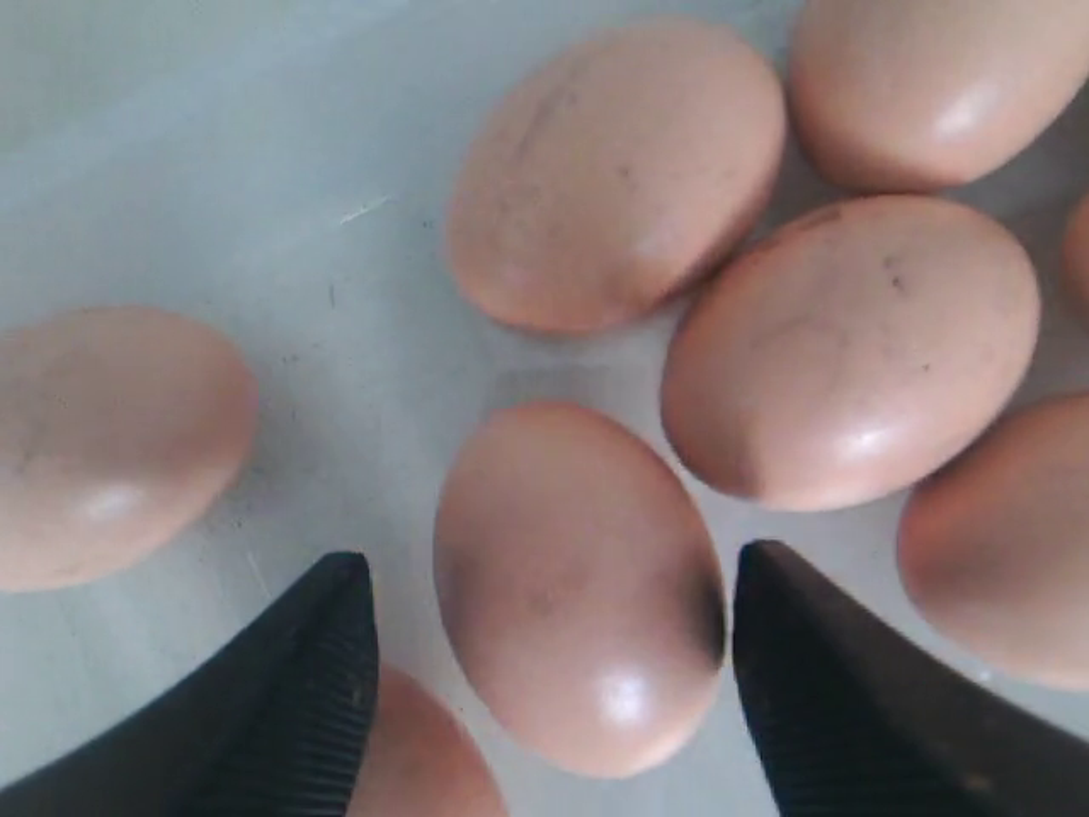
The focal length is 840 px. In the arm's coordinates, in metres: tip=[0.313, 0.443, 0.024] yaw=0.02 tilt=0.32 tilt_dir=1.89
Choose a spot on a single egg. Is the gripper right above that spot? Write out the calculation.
Single egg: pixel (579, 588)
Going straight down, the gripper lands at: (552, 610)
Offset right in the image ≈ 0.003 m
Offset up in the image ≈ 0.008 m
Image right, in the arm's axes = (cos(yaw), sin(yaw)) = (cos(0.02), sin(0.02)) = (1.000, 0.020)
Image up, in the arm's axes = (-sin(yaw), cos(yaw)) = (-0.020, 1.000)
Move = offset right · image right + offset up · image up = 0.003 · (1.000, 0.020) + 0.008 · (-0.020, 1.000) = (0.003, 0.008) m
Goal = tip + move = (0.313, 0.443) + (0.003, 0.008) = (0.316, 0.451) m
Distance to move = √(0.003² + 0.008²) = 0.009 m
Lined up (within 0.02 m)? 0.009 < 0.02, so yes
